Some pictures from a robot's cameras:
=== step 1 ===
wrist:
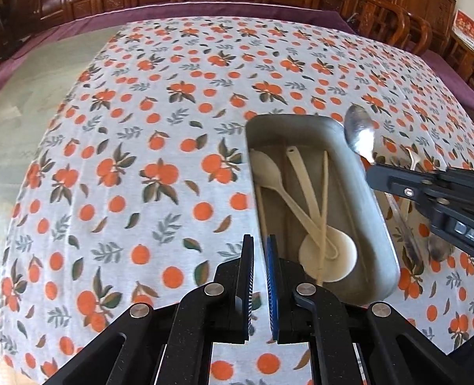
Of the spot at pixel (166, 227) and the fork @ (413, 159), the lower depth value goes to the spot at pixel (166, 227).
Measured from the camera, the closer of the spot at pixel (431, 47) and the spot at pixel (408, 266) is the spot at pixel (408, 266).
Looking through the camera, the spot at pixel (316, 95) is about 366 millimeters away.
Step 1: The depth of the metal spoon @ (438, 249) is 228 millimeters.
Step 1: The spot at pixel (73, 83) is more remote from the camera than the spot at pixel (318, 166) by 78 millimeters.
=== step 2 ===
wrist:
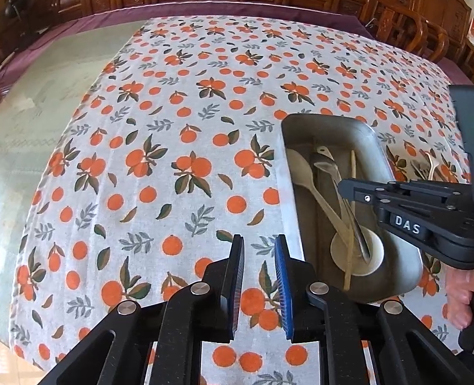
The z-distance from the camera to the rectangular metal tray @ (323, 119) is 264 millimeters.
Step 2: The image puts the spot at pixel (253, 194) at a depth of 266 millimeters.
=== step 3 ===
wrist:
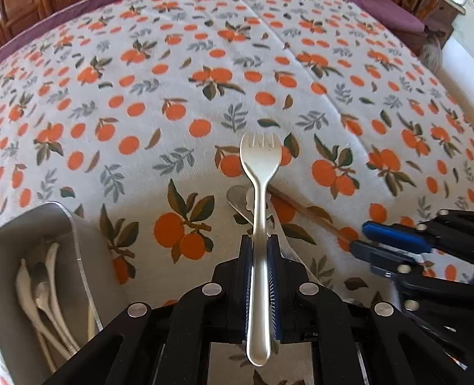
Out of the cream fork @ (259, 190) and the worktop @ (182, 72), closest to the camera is the cream fork.
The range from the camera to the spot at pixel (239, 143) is 214 millimeters.
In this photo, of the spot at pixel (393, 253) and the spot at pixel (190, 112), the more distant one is the spot at pixel (190, 112).
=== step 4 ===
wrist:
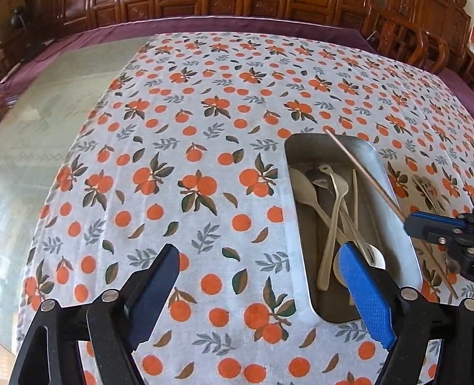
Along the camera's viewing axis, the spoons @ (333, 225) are 241 millimeters out.
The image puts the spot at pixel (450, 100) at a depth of 486 millimeters.
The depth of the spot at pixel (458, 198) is 287 millimeters.
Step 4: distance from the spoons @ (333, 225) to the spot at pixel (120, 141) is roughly 315 millimeters
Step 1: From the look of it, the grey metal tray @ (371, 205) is 213 millimeters from the camera.
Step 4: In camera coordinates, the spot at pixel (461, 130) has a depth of 402 millimeters.
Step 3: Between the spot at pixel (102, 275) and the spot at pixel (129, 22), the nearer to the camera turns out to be the spot at pixel (102, 275).
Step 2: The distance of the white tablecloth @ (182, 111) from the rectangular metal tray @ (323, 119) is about 195 millimeters.
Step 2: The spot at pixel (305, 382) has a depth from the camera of 167 millimeters.
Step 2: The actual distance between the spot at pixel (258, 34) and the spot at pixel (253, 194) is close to 424 millimeters.
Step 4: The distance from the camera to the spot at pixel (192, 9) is 992 millimeters.
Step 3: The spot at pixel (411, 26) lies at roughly 638 millimeters from the camera.
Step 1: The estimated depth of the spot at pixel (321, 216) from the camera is 238 millimeters.
